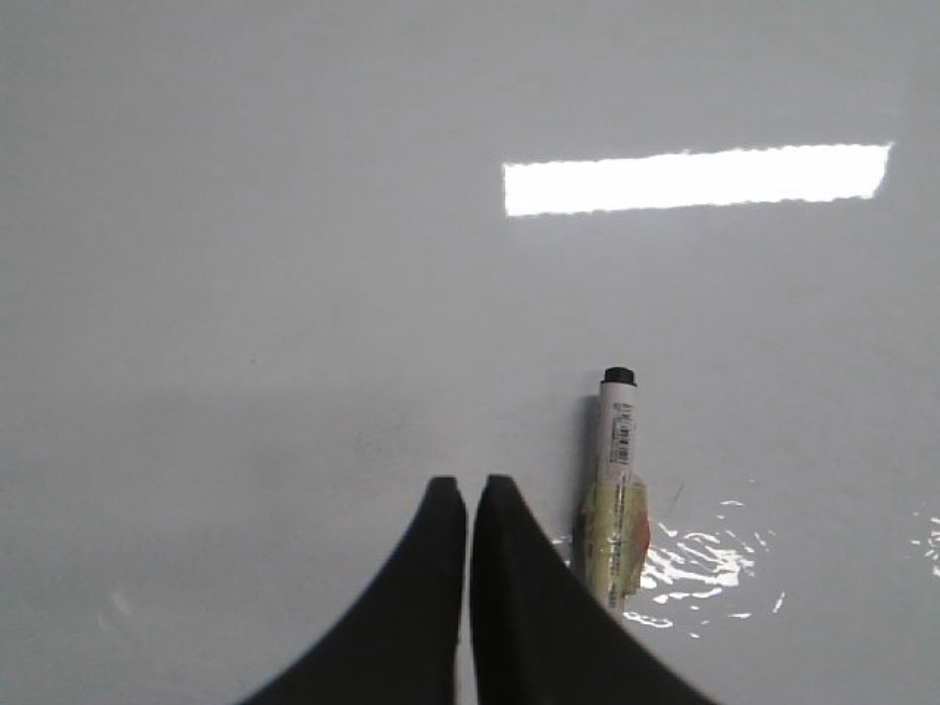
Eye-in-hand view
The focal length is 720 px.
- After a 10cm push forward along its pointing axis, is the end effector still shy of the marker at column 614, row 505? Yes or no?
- Yes
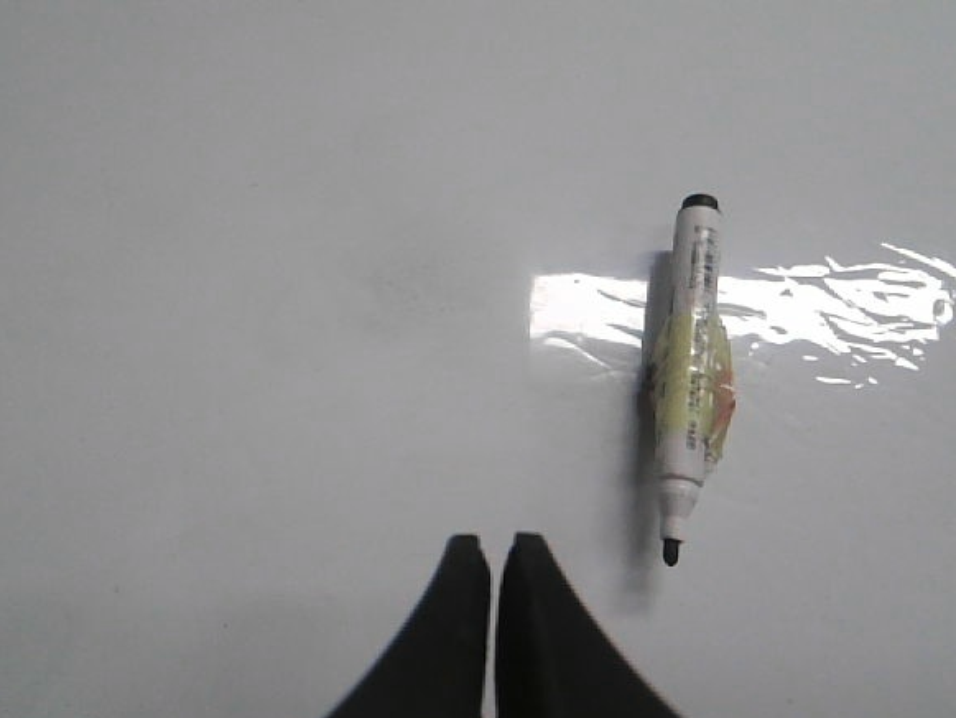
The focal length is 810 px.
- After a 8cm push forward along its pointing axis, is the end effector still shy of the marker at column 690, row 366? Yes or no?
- Yes
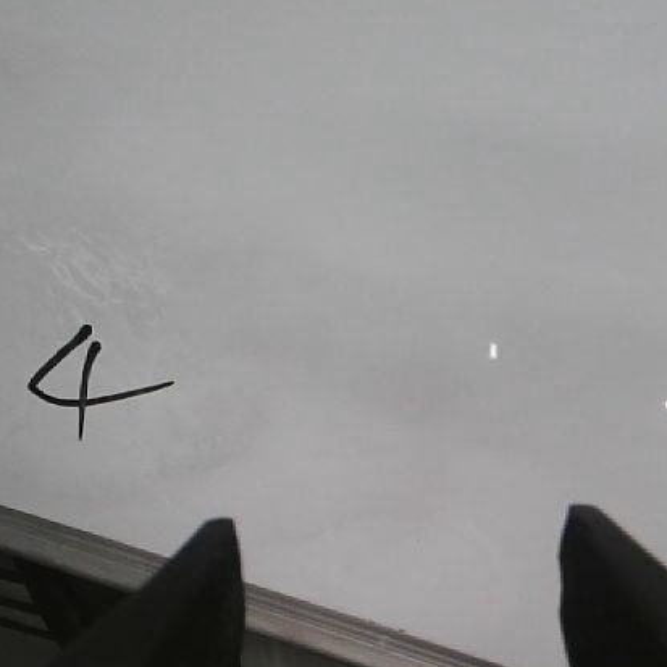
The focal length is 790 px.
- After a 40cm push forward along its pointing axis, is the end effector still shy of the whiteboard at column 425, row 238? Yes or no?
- No
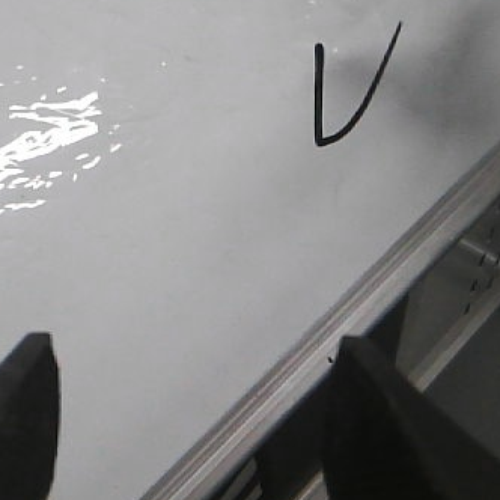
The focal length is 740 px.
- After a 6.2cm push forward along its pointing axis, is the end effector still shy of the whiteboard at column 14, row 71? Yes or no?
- Yes
